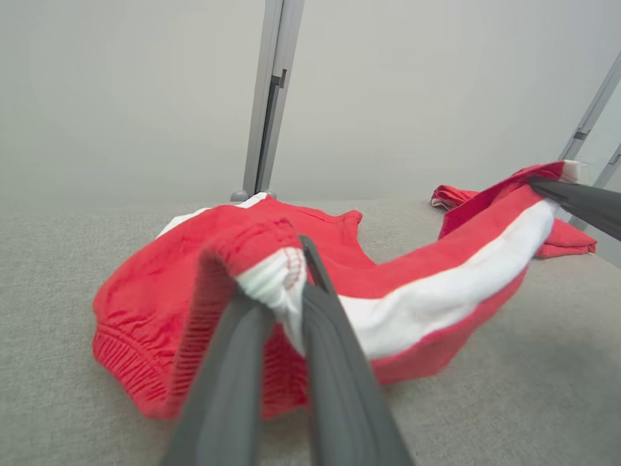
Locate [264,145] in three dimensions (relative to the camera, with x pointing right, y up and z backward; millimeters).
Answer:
(-99, 187, -673)

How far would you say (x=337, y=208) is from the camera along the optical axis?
1.453 ft

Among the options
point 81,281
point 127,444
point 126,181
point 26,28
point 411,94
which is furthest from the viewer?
point 411,94

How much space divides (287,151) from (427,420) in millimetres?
585

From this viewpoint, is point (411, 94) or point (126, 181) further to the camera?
point (411, 94)

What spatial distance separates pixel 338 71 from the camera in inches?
25.08

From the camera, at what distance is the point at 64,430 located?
0.487 ft

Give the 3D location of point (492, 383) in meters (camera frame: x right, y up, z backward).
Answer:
(0.133, -0.110, -0.237)

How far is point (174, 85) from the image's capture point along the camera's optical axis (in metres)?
0.530

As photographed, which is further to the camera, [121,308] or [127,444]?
[121,308]

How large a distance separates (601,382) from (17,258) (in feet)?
1.602

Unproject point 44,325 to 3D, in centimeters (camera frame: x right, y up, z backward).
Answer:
(-17.1, -6.0, -19.2)

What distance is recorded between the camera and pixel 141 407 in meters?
0.151

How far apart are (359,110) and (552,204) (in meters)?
0.551

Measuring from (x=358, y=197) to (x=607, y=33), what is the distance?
0.859 metres

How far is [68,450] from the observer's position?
142 mm

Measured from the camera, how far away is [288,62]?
23.18 inches

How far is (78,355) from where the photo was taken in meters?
0.181

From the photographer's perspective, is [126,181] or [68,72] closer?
[68,72]

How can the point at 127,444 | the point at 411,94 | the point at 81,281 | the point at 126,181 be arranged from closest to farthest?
the point at 127,444, the point at 81,281, the point at 126,181, the point at 411,94

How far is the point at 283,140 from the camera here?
675mm

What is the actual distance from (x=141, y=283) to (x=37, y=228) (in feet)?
0.549

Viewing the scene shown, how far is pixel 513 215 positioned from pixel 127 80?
573 millimetres
